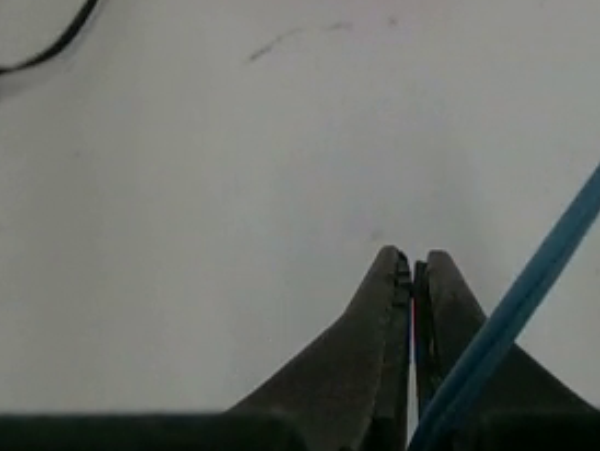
Q1. How far does the camera sit from the spot at pixel x=191, y=90?
A1. Roughly 0.343 metres from the viewpoint.

Q2. The spot at pixel x=460, y=112 from the spot at pixel x=97, y=320, distance?
A2. Around 0.145 metres, point to point.

Q3. Camera-to-spot at pixel x=38, y=77 range?
A3. I'd say 0.368 metres.

Q4. Which one is farther, camera-wise: the spot at pixel x=154, y=86 or the spot at pixel x=528, y=125?
A4. Farther: the spot at pixel x=154, y=86

Q5. What's the distance to the spot at pixel x=570, y=44 from the camera position?
A5. Close to 0.305 metres.

Q6. Depth to the spot at pixel x=460, y=112, please.
A6. About 0.305 metres.

Q7. Depth reading at the spot at pixel x=97, y=320?
A7. I'd say 0.308 metres.

